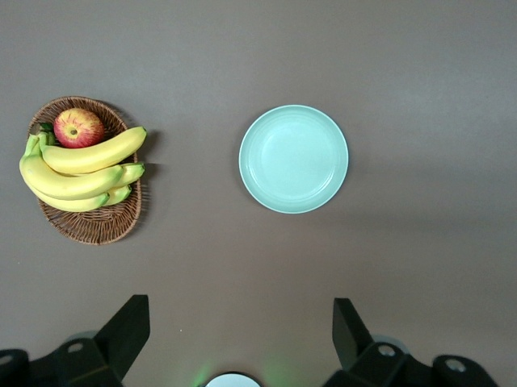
Prompt: Would nudging the camera rightward bring the apple closer to the middle of the view?
Response: no

Prompt: If you had to point to where the apple isn't, would you point right or left of centre?
Response: right

Prompt: If the frame stays fixed, which way must the picture move to put the brown wicker basket near [107, 225] in the centre, right or left?
Response: right

